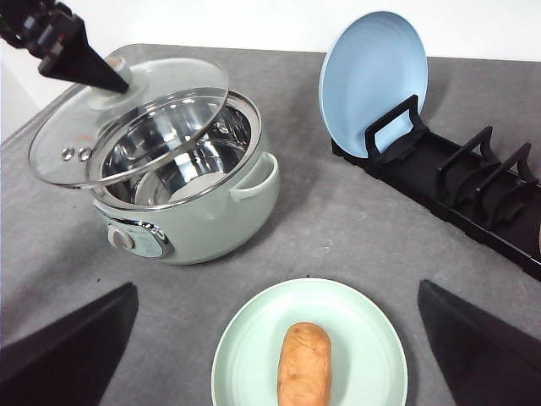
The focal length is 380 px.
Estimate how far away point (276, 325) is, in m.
0.44
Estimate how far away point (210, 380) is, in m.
0.43
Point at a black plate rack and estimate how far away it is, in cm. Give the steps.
Location: (457, 182)
Endpoints: (434, 214), (488, 126)
Size in the image = √((488 − 434)² + (214 − 126)²) = 103 px
True size ≈ 13.0 cm
Distance = focal length × true size ÷ size in the image = 380 × 13.0 ÷ 103 = 48.0 cm
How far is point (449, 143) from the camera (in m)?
0.56
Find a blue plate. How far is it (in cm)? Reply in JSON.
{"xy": [374, 68], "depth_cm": 56.1}
